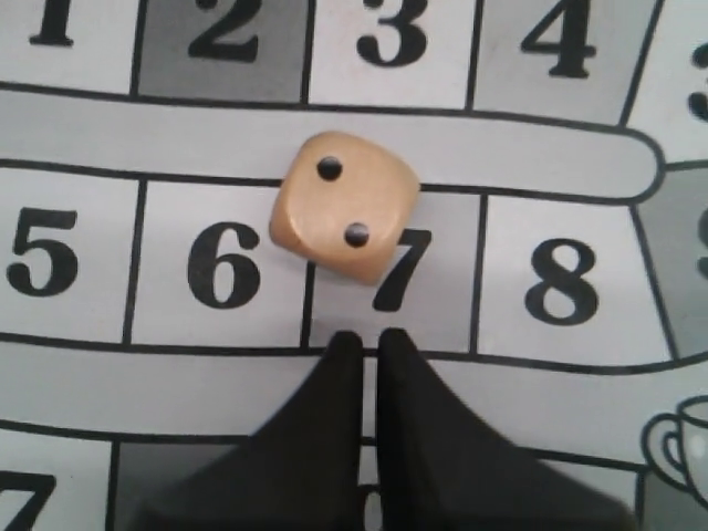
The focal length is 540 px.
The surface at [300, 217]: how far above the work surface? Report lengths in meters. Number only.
0.029

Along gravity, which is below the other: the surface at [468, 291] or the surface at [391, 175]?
surface at [468, 291]

